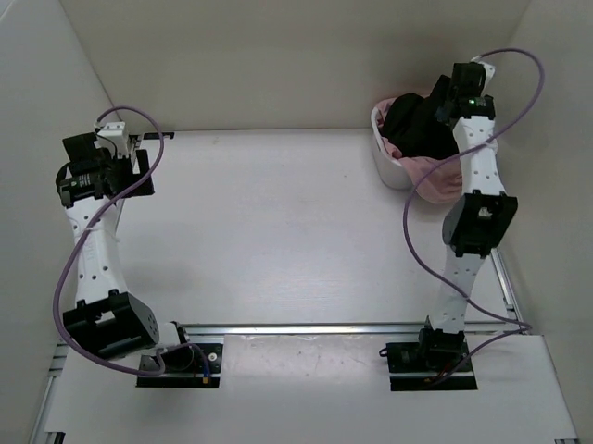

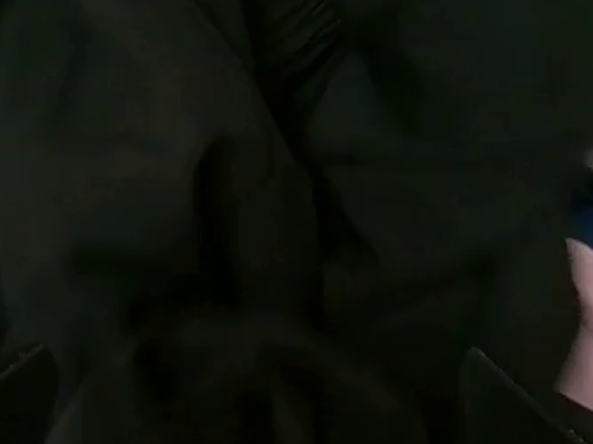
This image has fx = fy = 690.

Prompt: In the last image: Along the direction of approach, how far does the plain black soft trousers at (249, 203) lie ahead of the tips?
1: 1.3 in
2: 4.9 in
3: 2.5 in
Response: 3

